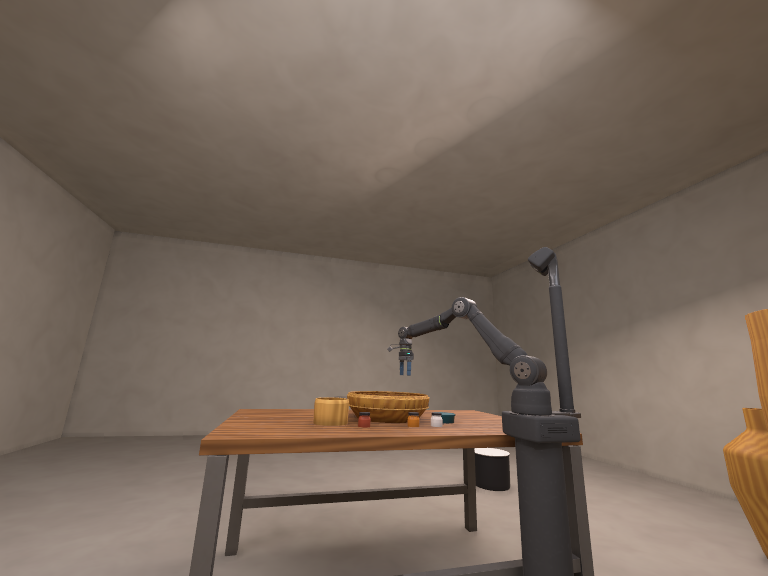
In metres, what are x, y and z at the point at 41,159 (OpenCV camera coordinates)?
(-3.600, -1.351, 3.454)

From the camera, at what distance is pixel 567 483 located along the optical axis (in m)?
1.466

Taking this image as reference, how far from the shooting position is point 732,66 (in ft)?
7.160

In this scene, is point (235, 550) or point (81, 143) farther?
point (81, 143)

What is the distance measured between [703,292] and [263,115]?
177.60 inches

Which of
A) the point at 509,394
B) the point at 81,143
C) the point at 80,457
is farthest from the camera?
the point at 509,394

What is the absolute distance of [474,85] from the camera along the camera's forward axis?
2393mm

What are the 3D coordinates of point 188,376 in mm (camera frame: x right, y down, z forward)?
(-3002, 1359, 5044)

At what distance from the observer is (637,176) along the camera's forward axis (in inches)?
133.23

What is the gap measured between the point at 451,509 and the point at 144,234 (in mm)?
5832

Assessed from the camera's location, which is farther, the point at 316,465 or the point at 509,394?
the point at 509,394

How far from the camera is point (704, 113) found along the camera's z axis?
2.568 m

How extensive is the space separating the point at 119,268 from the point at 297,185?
138.96 inches

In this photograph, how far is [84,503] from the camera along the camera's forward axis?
2.386 m

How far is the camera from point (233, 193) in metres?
3.991

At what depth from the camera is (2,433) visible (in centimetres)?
350.3

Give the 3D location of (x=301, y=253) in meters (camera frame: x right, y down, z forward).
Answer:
(-1.496, -0.625, 5.956)

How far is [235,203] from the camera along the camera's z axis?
4232 millimetres

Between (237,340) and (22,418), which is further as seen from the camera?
(237,340)

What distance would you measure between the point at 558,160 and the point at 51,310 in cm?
601.6

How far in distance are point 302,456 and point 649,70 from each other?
475.3cm

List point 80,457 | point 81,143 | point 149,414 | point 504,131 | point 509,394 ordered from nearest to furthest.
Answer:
point 504,131 → point 81,143 → point 80,457 → point 149,414 → point 509,394

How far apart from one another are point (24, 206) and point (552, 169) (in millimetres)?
5524
